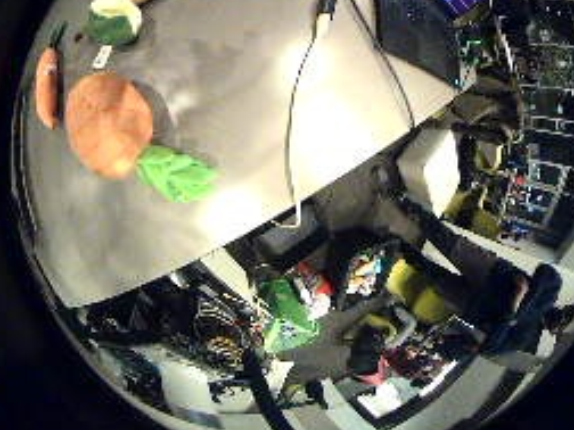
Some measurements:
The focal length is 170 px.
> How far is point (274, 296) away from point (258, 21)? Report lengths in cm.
Roughly 120.3 cm.
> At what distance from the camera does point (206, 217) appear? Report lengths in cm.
21.3 cm or so.
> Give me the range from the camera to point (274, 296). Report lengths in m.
It's roughly 1.073 m from the lens.
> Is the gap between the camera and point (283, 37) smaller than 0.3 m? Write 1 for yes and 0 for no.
1
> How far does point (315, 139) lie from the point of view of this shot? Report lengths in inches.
Somewhere near 8.0 in.
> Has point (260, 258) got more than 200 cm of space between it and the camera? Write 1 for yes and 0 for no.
0
